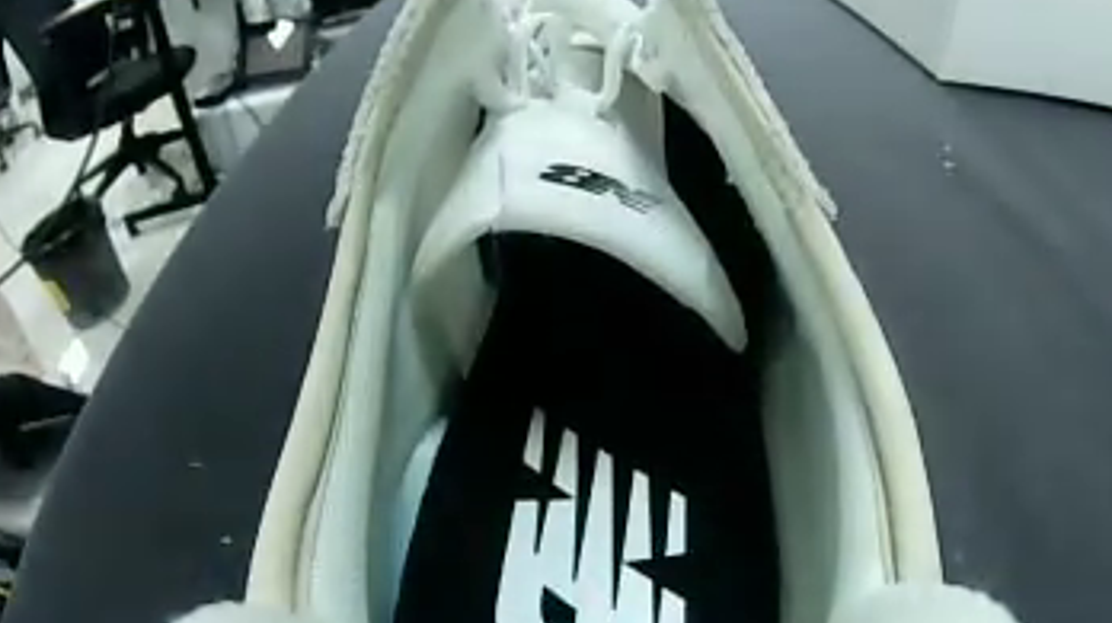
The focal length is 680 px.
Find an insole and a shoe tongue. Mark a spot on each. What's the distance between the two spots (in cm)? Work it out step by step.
Insole: pixel (592, 567), depth ≈ 10.4 cm
Shoe tongue: pixel (563, 174), depth ≈ 11.0 cm
Gap in the image plane ≈ 6.5 cm
Depth gap = 11.0 - 10.4 = 0.6 cm
Straight-line distance = √(gap in the image plane² + depth gap²) = √(6.5² + 0.6²) = 6.5 cm
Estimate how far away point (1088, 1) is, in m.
0.302
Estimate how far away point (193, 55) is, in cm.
147.7
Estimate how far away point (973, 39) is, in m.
0.332
